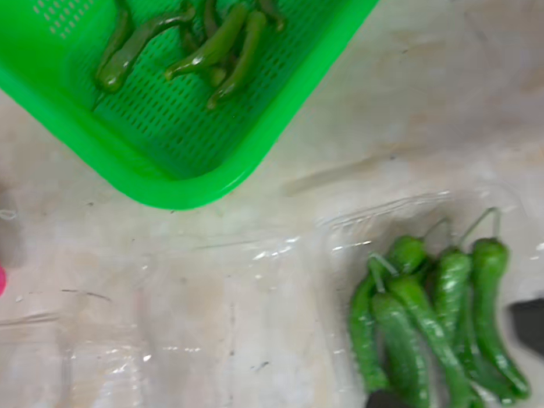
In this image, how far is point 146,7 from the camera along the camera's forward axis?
36.0 cm

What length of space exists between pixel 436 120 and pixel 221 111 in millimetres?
172

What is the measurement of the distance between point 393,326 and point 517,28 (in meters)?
0.258

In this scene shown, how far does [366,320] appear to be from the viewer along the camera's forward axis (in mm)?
293

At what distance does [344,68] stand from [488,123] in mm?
116

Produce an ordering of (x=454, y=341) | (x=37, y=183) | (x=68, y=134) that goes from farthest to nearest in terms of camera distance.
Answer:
(x=37, y=183) > (x=454, y=341) > (x=68, y=134)

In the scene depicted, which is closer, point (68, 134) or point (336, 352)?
point (68, 134)

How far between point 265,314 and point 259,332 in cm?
1.3

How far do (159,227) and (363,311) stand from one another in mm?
164

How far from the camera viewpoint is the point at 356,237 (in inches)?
13.21

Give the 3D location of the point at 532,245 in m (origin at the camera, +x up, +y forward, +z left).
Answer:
(-0.027, 0.345, -0.179)

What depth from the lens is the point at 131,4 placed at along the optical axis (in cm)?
36.0

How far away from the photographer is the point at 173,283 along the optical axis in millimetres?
315

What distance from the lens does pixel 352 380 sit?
0.314 metres

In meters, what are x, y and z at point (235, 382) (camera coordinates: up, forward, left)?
(-0.127, 0.305, 0.031)

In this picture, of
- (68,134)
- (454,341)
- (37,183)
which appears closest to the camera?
(68,134)

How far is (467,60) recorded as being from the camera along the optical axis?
37.1 centimetres

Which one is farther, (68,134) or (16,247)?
(16,247)

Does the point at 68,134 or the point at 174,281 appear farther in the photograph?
the point at 174,281

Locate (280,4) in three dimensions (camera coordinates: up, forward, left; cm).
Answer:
(17.2, 36.8, -0.4)

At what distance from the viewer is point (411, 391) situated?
0.293 meters

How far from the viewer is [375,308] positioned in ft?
0.950

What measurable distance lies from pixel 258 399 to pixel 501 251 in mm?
187
